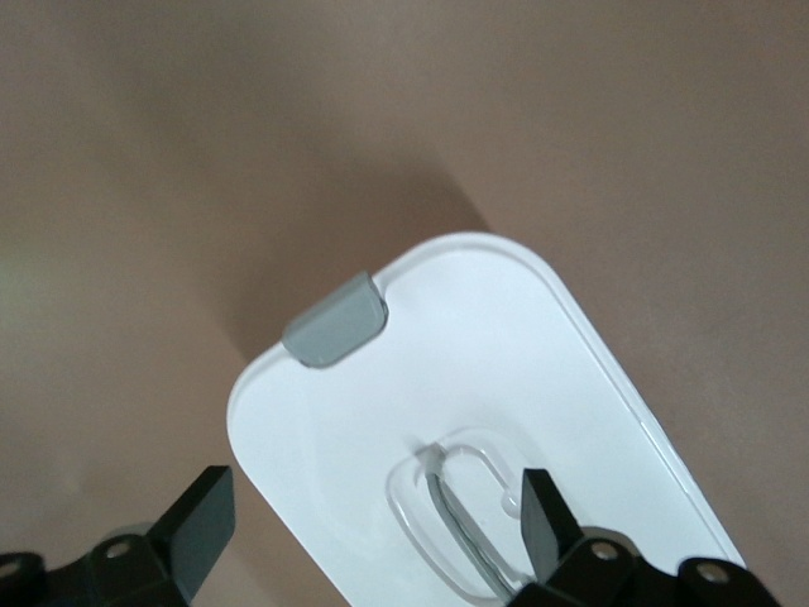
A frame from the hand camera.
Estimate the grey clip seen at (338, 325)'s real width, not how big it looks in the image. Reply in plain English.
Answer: The span of the grey clip seen at (338, 325) from edge to edge is 3.5 cm.
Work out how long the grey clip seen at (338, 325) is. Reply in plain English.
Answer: Lengthwise, the grey clip seen at (338, 325) comes in at around 6.4 cm.
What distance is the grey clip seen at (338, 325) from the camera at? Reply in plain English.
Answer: Relative to the camera, the grey clip seen at (338, 325) sits at a depth of 28.1 cm.
